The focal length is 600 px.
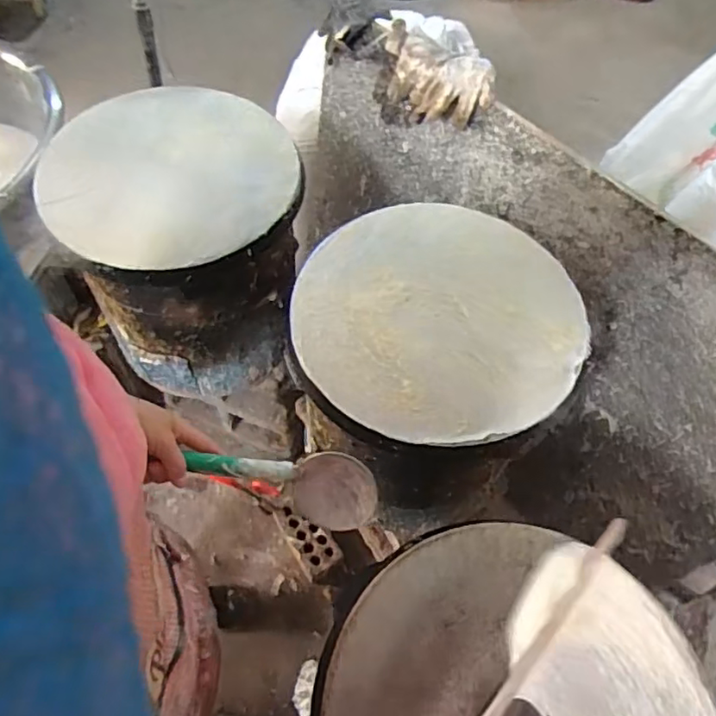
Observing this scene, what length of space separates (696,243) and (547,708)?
2.128ft

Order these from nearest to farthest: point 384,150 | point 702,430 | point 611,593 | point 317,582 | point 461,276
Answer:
point 611,593, point 461,276, point 702,430, point 384,150, point 317,582

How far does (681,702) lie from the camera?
0.59m

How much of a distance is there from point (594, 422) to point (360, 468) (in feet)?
2.28

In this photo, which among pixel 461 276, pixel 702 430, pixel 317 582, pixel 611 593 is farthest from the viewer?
pixel 317 582

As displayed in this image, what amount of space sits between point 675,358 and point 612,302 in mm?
133

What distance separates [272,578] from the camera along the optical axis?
1448 mm

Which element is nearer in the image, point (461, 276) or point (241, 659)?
point (461, 276)

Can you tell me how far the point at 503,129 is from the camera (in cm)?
100.3

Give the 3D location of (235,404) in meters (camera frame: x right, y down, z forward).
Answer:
(-0.283, 0.107, 1.401)

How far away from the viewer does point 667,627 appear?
626 mm

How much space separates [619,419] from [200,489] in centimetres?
101.8

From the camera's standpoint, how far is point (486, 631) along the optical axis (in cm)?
60.5

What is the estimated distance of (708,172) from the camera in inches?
65.55

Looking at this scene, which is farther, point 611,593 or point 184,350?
point 184,350

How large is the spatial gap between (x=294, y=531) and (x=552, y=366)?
853 mm

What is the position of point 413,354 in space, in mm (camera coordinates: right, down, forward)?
(70, -5, 763)

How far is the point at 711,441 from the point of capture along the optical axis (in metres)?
1.01

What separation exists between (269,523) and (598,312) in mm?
938

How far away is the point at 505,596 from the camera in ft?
2.04

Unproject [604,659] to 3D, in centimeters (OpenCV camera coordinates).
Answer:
(24.2, 29.7, 59.5)

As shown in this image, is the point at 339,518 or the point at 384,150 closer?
the point at 339,518

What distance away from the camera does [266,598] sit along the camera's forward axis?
142.3cm
